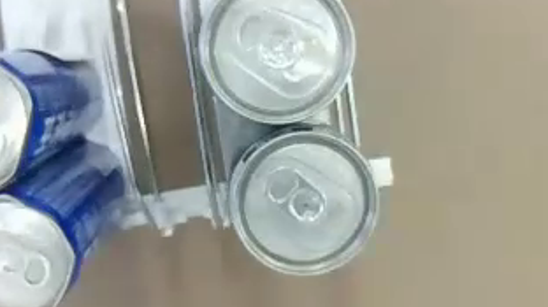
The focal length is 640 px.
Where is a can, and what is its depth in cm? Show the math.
Location: (276, 46)
Edges: (209, 82), (347, 13)
Apparent span = sqrt((347 - 209)^2 + (82 - 13)^2) = 154 px
Real span ≈ 5.5 cm
Distance from the camera = focal length * real span / apparent span = 640 * 5.5 / 154 = 22.9 cm
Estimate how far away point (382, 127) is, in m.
0.378
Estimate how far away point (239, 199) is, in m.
0.230
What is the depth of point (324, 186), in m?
0.231
